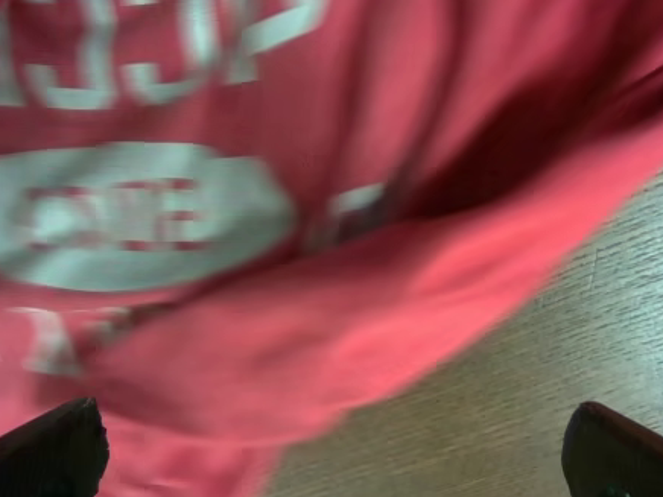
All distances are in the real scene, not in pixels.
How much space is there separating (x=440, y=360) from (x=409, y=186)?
2.64 inches

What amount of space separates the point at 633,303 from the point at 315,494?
0.485ft

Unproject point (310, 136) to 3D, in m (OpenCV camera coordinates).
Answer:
(-0.007, -0.039, 0.170)

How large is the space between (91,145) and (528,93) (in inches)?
6.07

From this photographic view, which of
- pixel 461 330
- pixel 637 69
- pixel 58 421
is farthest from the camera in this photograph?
pixel 461 330

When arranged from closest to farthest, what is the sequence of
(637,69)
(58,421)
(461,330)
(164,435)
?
(58,421) < (637,69) < (461,330) < (164,435)

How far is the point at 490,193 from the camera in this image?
0.539 ft

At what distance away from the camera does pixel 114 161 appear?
18.2 cm

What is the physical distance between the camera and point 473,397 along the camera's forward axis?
188 mm

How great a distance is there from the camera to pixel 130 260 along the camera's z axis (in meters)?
0.195

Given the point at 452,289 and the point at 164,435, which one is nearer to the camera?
the point at 452,289

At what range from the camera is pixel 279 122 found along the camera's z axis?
17.0 centimetres

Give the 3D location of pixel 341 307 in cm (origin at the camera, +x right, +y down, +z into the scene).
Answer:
(0.4, 2.2, 18.0)

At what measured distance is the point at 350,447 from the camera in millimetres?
203

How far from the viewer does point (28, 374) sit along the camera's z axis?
221 millimetres

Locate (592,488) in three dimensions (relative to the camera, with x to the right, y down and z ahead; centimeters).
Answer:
(4.6, 4.2, 8.6)

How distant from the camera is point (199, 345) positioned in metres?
0.199

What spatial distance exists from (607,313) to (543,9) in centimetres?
10.3

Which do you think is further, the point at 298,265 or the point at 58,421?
the point at 298,265

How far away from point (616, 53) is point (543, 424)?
132mm

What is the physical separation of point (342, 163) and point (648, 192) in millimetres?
100

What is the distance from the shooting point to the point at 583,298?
0.170m

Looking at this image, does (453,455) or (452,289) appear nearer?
(452,289)
